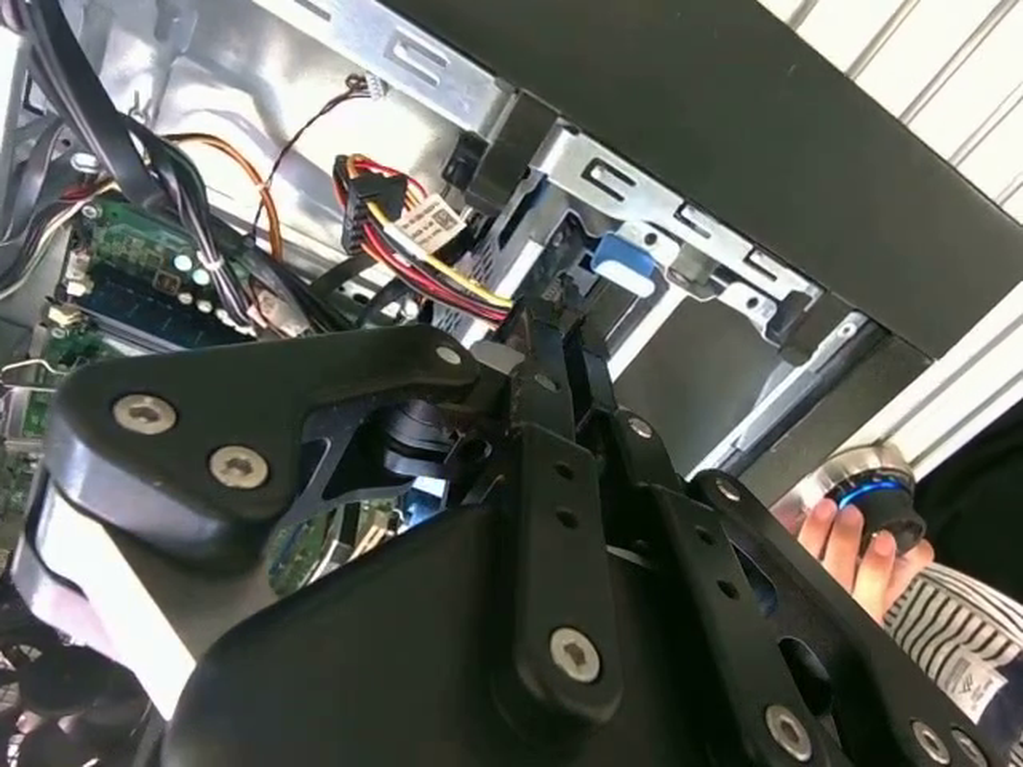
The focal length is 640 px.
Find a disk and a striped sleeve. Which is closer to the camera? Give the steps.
Disk: at (622, 264), depth ≈ 15.6 cm
Striped sleeve: at (943, 631), depth ≈ 68.7 cm
Comparison: 15.6 < 68.7
Answer: disk
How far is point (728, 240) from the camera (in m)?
0.148
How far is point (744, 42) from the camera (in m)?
0.120
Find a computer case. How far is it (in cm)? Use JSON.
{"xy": [720, 96], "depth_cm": 12.6}
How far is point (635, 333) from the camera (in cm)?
17.8
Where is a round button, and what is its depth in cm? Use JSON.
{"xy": [871, 481], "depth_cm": 41.6}
